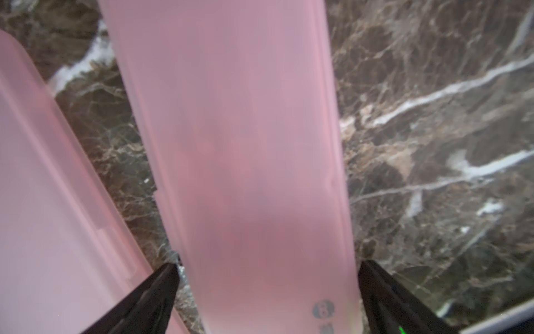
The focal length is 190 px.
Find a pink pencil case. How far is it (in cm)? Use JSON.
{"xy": [225, 66], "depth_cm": 8.4}
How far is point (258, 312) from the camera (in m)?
0.108
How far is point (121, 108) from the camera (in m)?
0.087
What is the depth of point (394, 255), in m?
0.105
